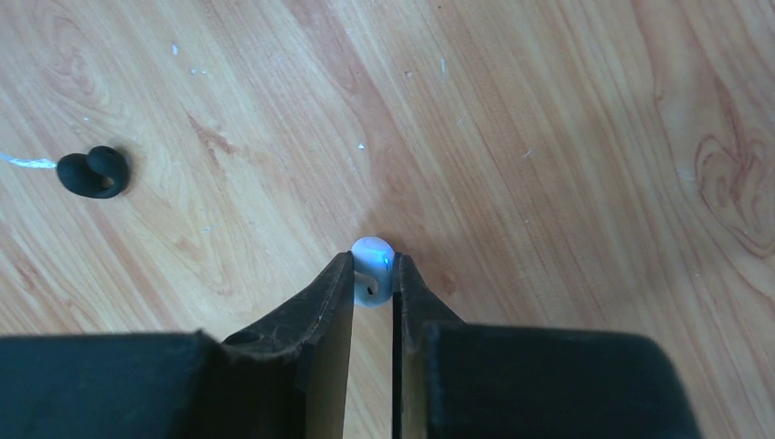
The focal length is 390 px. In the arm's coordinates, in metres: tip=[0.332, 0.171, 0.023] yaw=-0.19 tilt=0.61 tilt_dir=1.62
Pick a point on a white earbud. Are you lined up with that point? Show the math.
White earbud: at (372, 251)
Spot straight below the gripper: (367, 264)
Gap right in the image ≈ 0.002 m
Gap up in the image ≈ 0.005 m
Image right, in the arm's axes = (cos(yaw), sin(yaw)) = (cos(-0.19), sin(-0.19)) = (0.982, -0.189)
Image up, in the arm's axes = (-sin(yaw), cos(yaw)) = (0.189, 0.982)
Move = gap right × image right + gap up × image up = 0.002 × (0.982, -0.189) + 0.005 × (0.189, 0.982) = (0.003, 0.005) m
New position = tip + move = (0.332, 0.171) + (0.003, 0.005) = (0.335, 0.176) m
Length of the move = √(0.003² + 0.005²) = 0.006 m
Lined up (within 0.02 m)? 0.006 < 0.02, so yes
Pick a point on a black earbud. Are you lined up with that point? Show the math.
Black earbud: at (92, 173)
Spot straight below the gripper: (367, 264)
Gap right in the image ≈ -0.123 m
Gap up in the image ≈ 0.032 m
Image right, in the arm's axes = (cos(yaw), sin(yaw)) = (cos(-0.19), sin(-0.19)) = (0.982, -0.189)
Image up, in the arm's axes = (-sin(yaw), cos(yaw)) = (0.189, 0.982)
Move = gap right × image right + gap up × image up = -0.123 × (0.982, -0.189) + 0.032 × (0.189, 0.982) = (-0.115, 0.055) m
New position = tip + move = (0.332, 0.171) + (-0.115, 0.055) = (0.217, 0.226) m
Length of the move = √((-0.115)² + 0.055²) = 0.127 m
Lined up (within 0.02 m)? 0.127 ≥ 0.02, so no
